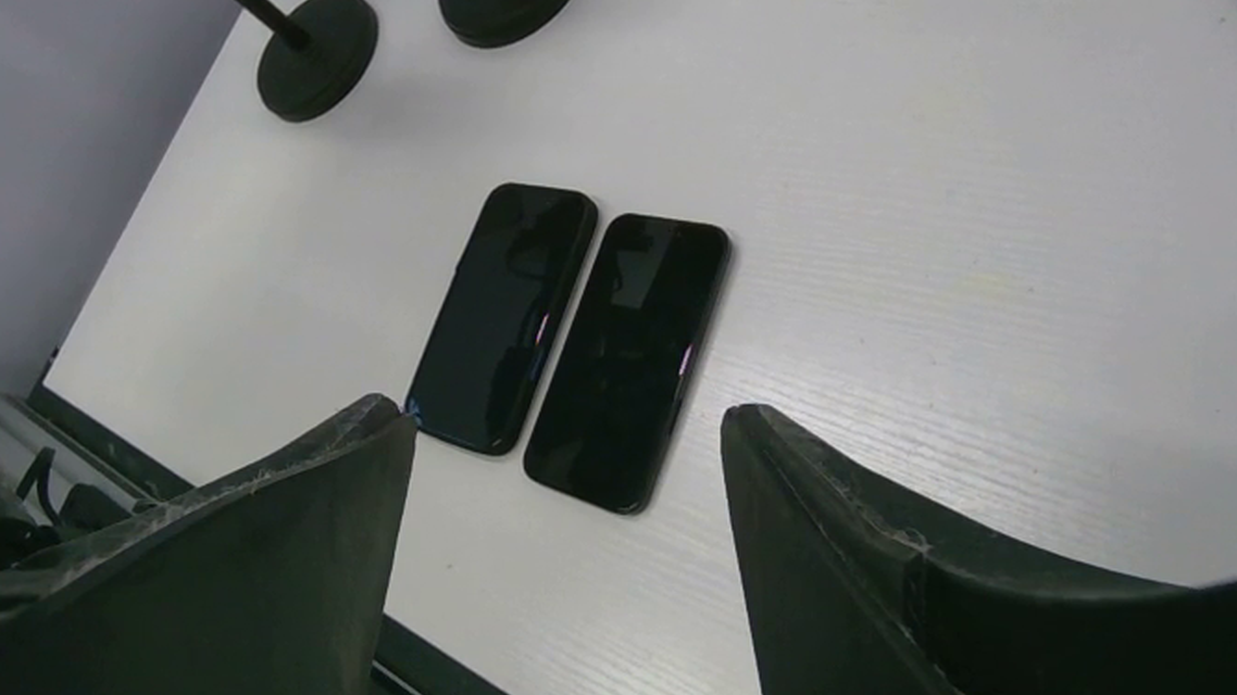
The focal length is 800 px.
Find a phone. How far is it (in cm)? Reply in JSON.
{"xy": [645, 303], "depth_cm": 40.3}
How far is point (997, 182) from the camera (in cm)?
34.8
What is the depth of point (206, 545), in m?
0.079
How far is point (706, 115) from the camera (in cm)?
43.4
